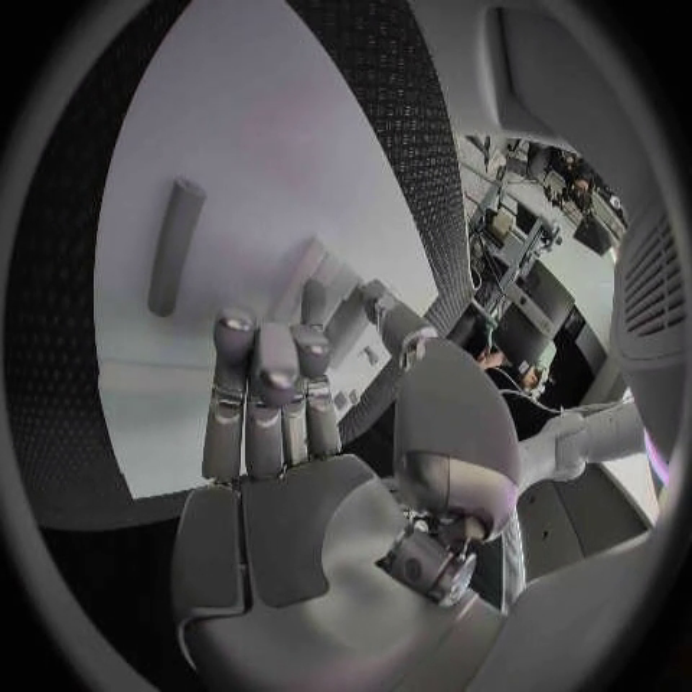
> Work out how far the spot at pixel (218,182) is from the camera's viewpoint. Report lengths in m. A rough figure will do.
roughly 0.07 metres
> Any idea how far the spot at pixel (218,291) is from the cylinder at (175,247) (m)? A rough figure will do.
roughly 0.04 metres
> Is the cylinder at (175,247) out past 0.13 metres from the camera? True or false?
false
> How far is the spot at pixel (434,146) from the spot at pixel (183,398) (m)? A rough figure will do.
roughly 0.27 metres
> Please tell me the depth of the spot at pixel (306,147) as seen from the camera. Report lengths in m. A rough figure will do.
roughly 0.08 metres
